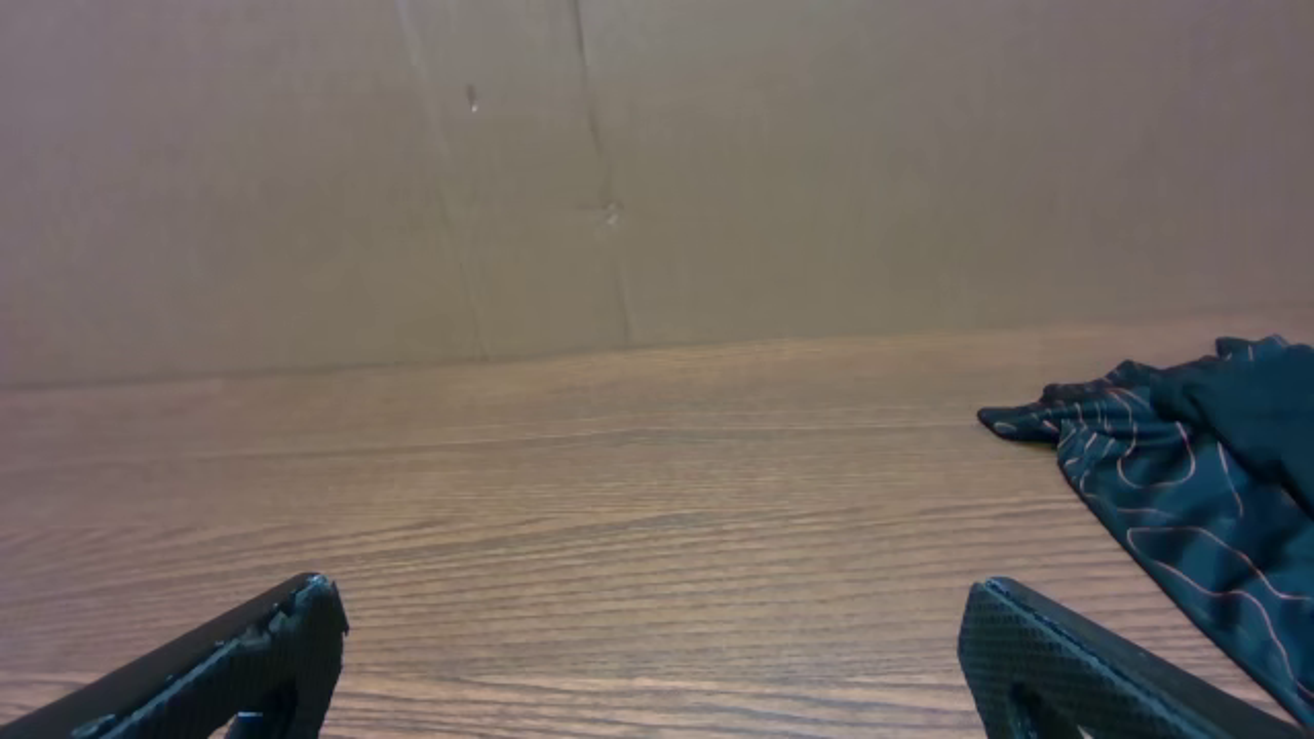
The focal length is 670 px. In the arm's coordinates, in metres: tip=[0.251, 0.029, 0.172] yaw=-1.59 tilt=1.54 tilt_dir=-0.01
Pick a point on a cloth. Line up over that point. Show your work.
Cloth: at (1179, 440)
Where the gripper would land: below the image
Gap right in the image ≈ 0.275 m
Gap up in the image ≈ 0.245 m
Image right, in the arm's axes = (cos(yaw), sin(yaw)) = (cos(-1.59), sin(-1.59)) = (-0.019, -1.000)
Image up, in the arm's axes = (-sin(yaw), cos(yaw)) = (1.000, -0.019)
Move = gap right × image right + gap up × image up = 0.275 × (-0.019, -1.000) + 0.245 × (1.000, -0.019) = (0.240, -0.280) m
Goal = tip + move = (0.251, 0.029) + (0.240, -0.280) = (0.491, -0.251) m
Distance to move = √(0.240² + (-0.280)²) = 0.369 m
Already lined up (within 0.02 m)? 0.369 ≥ 0.02, so no
